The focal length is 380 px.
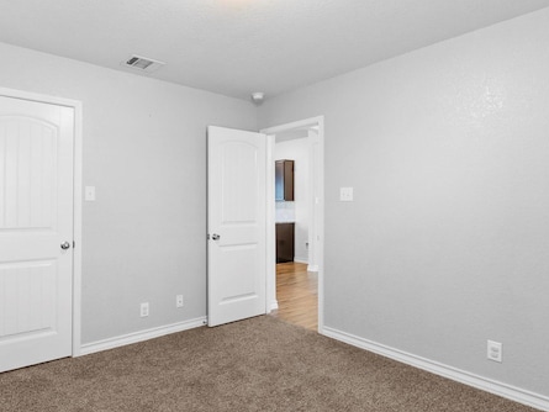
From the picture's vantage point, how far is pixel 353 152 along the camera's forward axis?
343 centimetres

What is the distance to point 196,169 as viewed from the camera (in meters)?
3.74

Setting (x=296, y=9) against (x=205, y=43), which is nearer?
(x=296, y=9)

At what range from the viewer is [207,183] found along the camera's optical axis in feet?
12.4

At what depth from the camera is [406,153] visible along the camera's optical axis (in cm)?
310

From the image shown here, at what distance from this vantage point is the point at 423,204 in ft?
9.90

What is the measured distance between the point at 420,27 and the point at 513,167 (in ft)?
3.51

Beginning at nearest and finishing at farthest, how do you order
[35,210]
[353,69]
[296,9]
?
[296,9]
[35,210]
[353,69]

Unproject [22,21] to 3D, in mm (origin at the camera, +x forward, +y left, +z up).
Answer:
(2236, 1596, 1173)

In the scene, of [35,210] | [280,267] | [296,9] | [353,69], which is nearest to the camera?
[296,9]

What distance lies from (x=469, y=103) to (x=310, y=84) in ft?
4.76

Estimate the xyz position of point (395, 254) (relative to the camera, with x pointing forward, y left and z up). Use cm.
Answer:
(318, -94, -38)

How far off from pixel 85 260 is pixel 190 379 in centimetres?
126

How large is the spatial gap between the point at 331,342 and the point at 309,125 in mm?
2023

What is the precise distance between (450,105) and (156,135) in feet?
7.82

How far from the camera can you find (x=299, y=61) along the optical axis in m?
3.11

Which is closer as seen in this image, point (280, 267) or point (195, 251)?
point (195, 251)

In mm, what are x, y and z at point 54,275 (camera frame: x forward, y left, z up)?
(2791, 1705, -542)

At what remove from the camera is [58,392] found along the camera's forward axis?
7.64 feet

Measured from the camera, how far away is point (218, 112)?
12.9 ft

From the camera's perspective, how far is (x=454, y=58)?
2.83 meters

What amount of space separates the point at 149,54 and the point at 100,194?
1195mm

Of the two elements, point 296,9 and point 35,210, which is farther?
point 35,210
